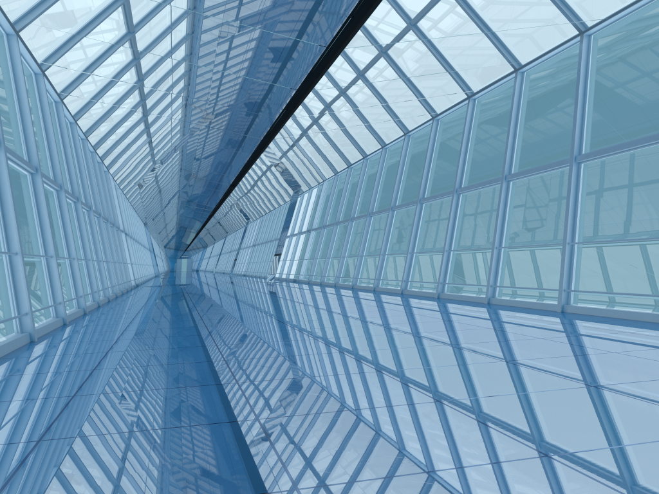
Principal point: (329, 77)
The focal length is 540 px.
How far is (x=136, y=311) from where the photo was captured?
32.4 feet

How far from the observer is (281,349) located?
502 cm

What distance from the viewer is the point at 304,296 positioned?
42.7ft

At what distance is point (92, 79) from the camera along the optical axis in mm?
10692

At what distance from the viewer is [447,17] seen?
23.7 feet

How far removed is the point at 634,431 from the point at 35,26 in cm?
890

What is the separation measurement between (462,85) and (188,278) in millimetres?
30689

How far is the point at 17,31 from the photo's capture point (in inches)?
350

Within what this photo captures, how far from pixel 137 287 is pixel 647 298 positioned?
130 ft

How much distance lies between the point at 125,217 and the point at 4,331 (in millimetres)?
6993

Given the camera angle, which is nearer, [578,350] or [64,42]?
[578,350]

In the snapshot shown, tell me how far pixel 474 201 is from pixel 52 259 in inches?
1308

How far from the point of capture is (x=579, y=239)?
41944mm

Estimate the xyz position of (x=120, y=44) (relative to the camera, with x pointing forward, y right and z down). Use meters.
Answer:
(8.67, -3.33, -0.53)

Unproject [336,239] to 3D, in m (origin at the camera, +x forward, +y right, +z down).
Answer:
(35.55, 0.48, 10.59)

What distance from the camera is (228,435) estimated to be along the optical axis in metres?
2.52

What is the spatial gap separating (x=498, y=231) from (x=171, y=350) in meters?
6.82

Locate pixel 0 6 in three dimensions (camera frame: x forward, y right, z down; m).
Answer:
(8.06, -4.86, -1.04)

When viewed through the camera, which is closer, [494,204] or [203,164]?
[203,164]

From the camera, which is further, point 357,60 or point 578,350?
point 357,60

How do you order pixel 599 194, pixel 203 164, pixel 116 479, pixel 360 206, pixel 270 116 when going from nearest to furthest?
pixel 116 479 → pixel 270 116 → pixel 203 164 → pixel 360 206 → pixel 599 194

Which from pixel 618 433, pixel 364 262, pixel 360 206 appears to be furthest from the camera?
pixel 360 206

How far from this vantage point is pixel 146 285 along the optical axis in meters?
23.0
